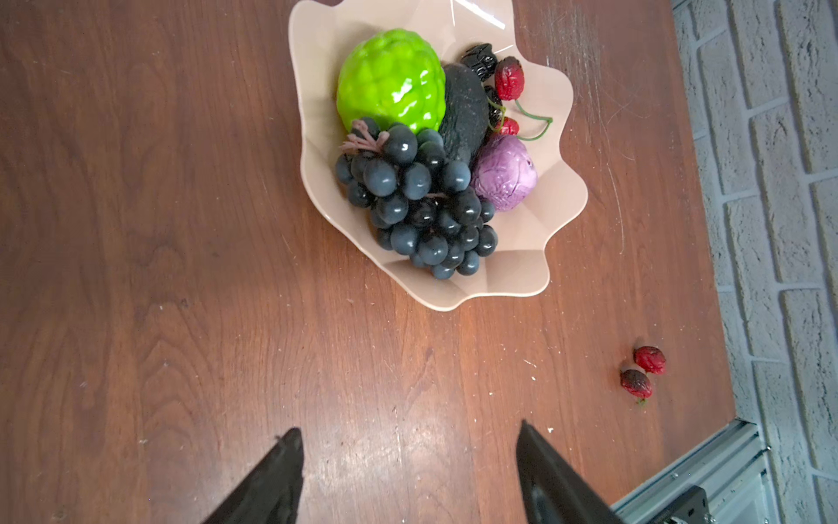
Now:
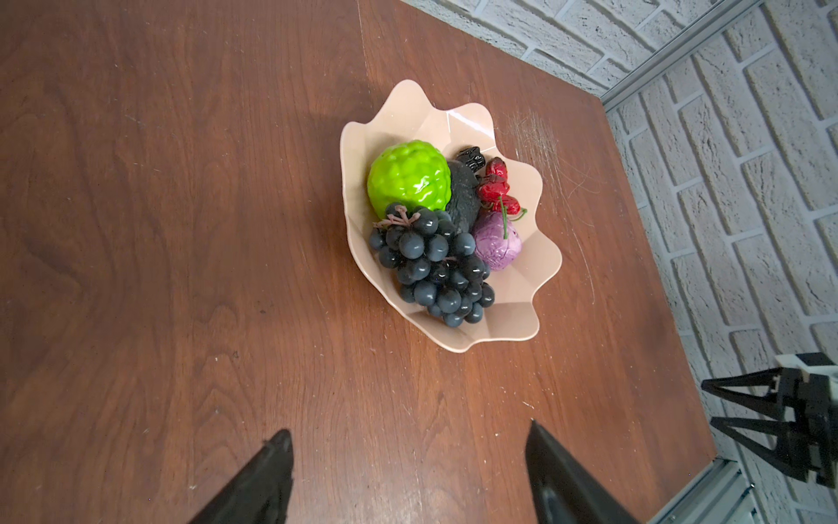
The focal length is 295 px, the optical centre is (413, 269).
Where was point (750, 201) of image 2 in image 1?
out of view
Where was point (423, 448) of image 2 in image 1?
[406, 406]
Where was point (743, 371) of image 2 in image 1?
[786, 334]
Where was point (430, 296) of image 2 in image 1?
[409, 244]
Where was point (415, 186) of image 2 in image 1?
[393, 94]
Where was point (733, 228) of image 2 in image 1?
[816, 165]
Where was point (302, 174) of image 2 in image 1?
[260, 83]
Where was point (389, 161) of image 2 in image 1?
[359, 59]
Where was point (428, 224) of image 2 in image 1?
[402, 148]
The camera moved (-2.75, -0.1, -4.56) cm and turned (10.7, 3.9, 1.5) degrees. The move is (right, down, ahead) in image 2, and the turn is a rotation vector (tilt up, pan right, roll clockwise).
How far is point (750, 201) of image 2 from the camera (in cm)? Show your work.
Match in image 1: out of view, so can't triangulate
Depth ≈ 52.9 cm
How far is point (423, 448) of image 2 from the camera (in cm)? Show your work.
Match in image 1: (406, 406)
Lens distortion: small, but non-square pixels can throw off triangulation
Depth ≈ 26.6 cm
